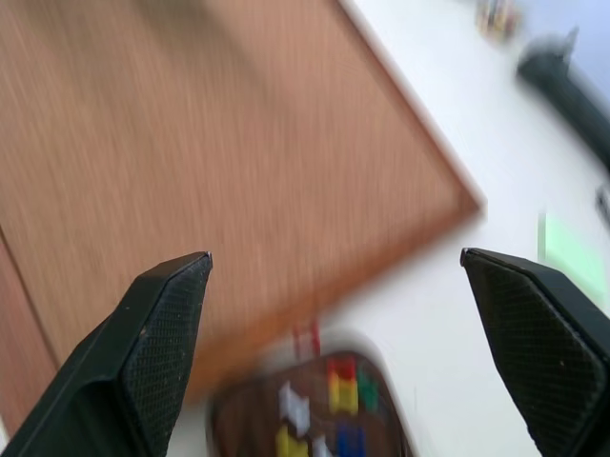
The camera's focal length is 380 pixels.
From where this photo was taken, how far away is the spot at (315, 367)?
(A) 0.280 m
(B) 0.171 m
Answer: B
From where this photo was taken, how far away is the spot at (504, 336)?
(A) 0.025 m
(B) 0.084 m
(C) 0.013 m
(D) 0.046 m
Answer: B
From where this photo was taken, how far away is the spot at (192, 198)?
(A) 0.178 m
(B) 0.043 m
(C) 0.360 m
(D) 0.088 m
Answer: A
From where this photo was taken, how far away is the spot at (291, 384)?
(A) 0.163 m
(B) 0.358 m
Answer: A
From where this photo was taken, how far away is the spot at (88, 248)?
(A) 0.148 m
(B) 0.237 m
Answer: A
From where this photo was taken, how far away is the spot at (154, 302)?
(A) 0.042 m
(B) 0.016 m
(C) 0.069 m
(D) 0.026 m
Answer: C
